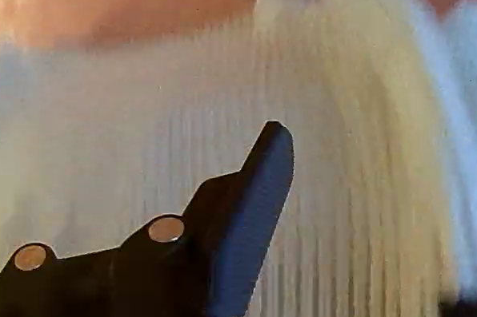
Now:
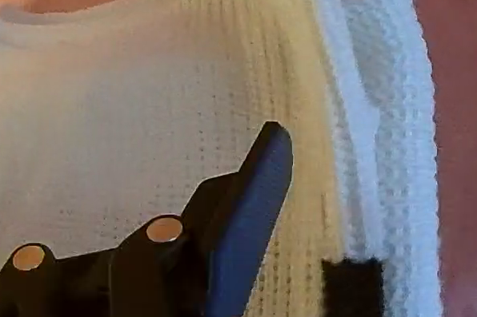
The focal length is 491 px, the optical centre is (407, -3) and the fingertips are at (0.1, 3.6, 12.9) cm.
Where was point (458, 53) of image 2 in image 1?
out of view
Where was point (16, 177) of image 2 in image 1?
[79, 209]
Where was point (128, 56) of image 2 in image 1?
[199, 89]
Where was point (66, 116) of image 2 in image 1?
[131, 149]
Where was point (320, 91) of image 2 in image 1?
[424, 125]
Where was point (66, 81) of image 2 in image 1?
[131, 114]
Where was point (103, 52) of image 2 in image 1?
[171, 86]
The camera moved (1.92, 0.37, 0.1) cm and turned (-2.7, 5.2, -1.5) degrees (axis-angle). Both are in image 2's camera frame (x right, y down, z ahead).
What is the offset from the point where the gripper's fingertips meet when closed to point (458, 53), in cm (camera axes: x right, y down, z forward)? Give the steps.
Same point in image 1: out of view, so can't triangulate
Estimated depth ≈ 23.5 cm
Right of the camera = (x - centre x) × depth / focal length = (458 - 407) × 23.5 / 491 = 2.4 cm
Down from the camera = (y - centre y) × depth / focal length = (53 - (-3)) × 23.5 / 491 = 2.7 cm
Offset = (right, down, depth) - fingertips = (2.4, 2.7, 23.5) - (0.1, 3.6, 12.9) = (2.3, -0.9, 10.6) cm
Would closing now pinch that exact spot? no
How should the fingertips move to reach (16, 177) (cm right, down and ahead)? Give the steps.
Same point in image 1: (79, 209)
Lens distortion: too large to triangulate
Estimated depth ≈ 21.2 cm
Right of the camera ≈ -23.8 cm
Down from the camera ≈ 11.0 cm
Offset = (right, down, depth) - fingertips = (-23.8, 11.0, 21.2) - (0.1, 3.6, 12.9) = (-23.9, 7.4, 8.3) cm
Would closing now pinch that exact spot? no
